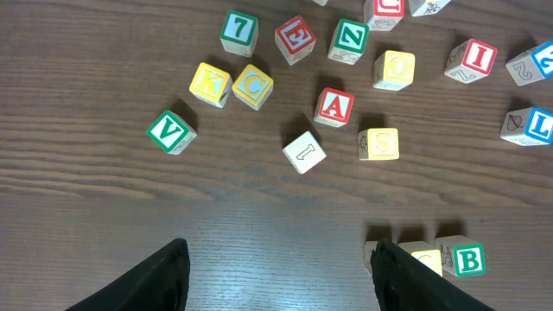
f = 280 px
If a caption for this image read 'the pale block @ (304, 152) is on the left, the cube @ (473, 55) is on the right', would the caption contain an error?
[1] yes [2] no
Answer: [2] no
Suppose the cube @ (473, 55) and the pale block @ (304, 152) swapped spots. In the image, which side of the cube @ (473, 55) would the pale block @ (304, 152) then be on: right or left?
[1] right [2] left
Answer: [1] right
Treating the image as a 2D array with row 0 at the bottom, is the cube @ (473, 55) in a lower-numbered row than the pale block @ (304, 152)?
[1] no [2] yes
Answer: [1] no
